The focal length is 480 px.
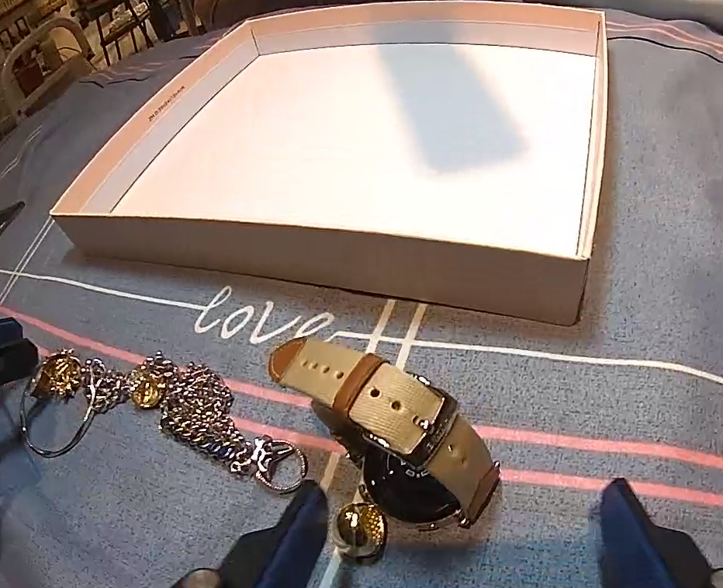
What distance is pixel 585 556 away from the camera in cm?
11.0

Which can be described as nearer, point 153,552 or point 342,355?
point 342,355

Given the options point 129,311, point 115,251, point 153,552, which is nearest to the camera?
point 153,552

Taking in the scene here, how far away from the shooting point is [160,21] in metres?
2.99

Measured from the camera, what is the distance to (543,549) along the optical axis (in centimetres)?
11.6

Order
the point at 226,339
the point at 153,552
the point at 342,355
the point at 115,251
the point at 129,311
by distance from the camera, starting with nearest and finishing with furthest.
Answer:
1. the point at 342,355
2. the point at 153,552
3. the point at 226,339
4. the point at 129,311
5. the point at 115,251

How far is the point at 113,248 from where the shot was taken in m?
0.25

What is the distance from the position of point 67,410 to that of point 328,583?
0.15m

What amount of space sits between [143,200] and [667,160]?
0.31 m

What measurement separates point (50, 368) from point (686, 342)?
0.29m

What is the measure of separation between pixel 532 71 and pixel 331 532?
291 mm

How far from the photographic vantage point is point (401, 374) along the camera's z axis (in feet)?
0.35

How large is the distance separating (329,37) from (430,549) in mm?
374

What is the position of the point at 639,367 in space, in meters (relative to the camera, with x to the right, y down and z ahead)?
(0.095, 0.023, 0.142)

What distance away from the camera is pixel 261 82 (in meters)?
0.35

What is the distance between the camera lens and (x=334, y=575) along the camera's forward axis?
0.419ft

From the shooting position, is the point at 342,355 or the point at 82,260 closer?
the point at 342,355

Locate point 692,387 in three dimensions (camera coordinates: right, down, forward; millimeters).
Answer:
(112, 29, 132)

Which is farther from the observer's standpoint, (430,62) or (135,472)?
(430,62)

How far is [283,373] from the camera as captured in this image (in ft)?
0.43

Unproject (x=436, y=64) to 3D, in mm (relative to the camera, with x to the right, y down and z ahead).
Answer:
(44, -161, 304)

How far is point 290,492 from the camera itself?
0.15 metres

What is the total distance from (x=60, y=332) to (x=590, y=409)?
266 millimetres
